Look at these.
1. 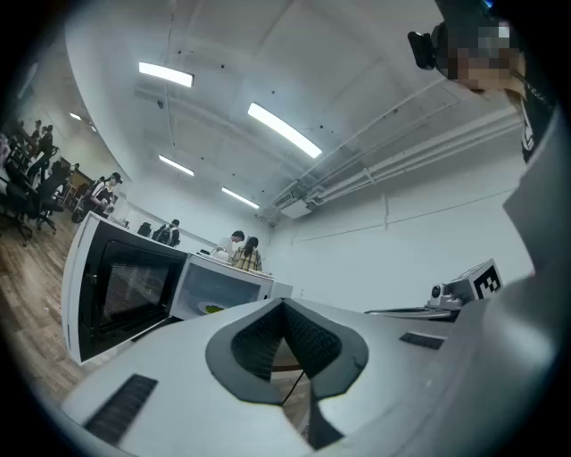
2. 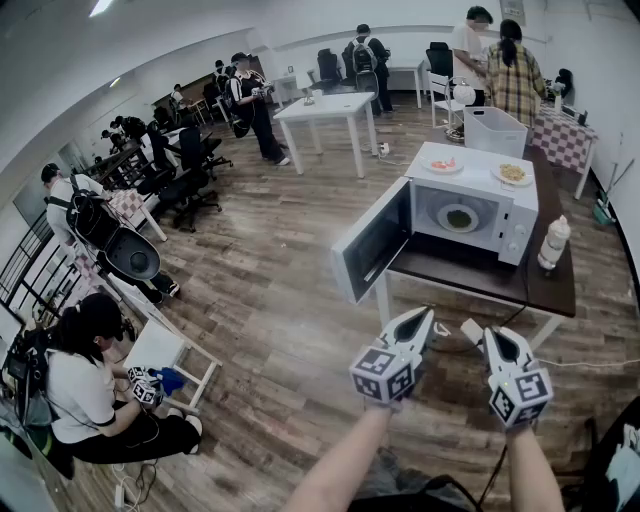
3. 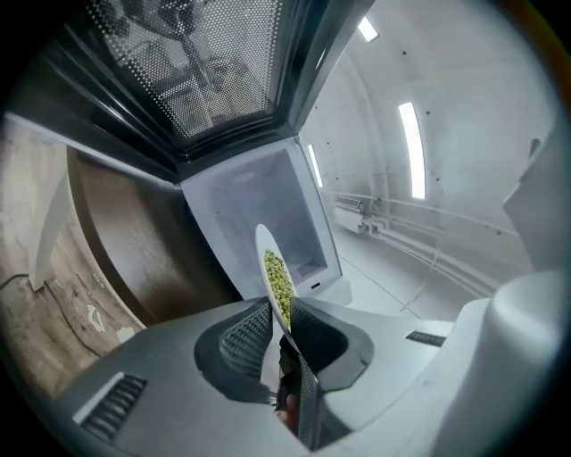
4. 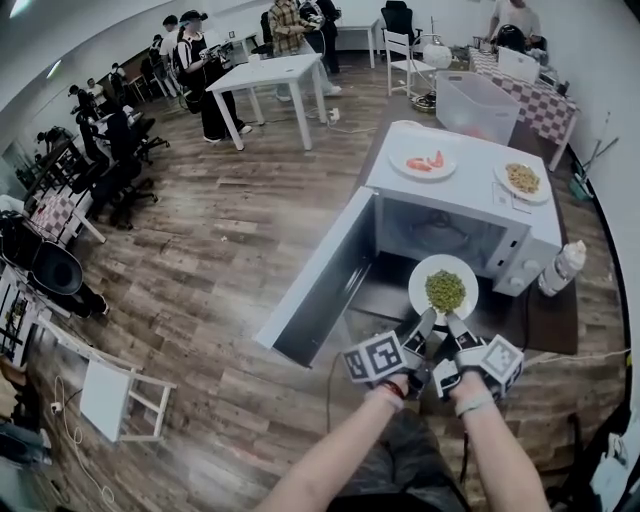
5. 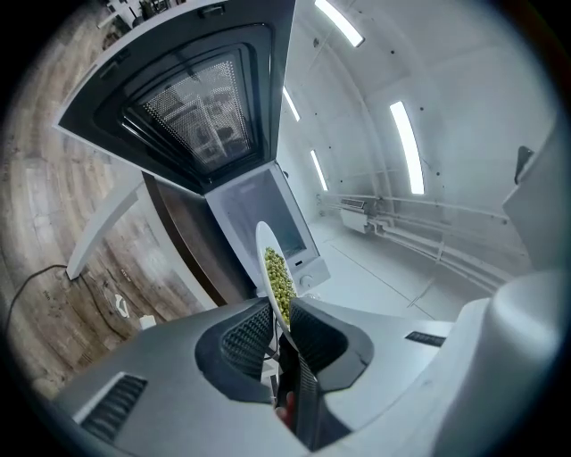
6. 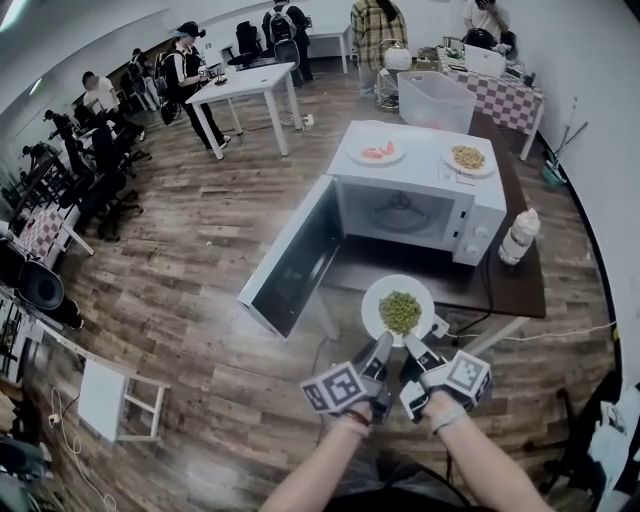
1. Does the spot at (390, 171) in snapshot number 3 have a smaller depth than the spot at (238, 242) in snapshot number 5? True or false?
false
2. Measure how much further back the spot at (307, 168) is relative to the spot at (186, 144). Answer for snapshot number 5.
4.27 m
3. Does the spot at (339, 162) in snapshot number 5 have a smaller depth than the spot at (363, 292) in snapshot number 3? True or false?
false
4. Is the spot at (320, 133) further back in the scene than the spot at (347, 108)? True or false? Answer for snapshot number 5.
true
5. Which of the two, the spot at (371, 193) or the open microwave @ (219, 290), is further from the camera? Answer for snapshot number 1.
the spot at (371, 193)
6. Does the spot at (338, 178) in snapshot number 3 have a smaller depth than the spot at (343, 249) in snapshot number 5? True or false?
false
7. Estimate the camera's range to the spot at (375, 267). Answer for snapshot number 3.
2.15 m
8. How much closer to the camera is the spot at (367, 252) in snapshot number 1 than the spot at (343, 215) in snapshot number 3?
1.25 m
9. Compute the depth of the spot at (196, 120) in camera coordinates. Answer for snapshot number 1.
2.18 m
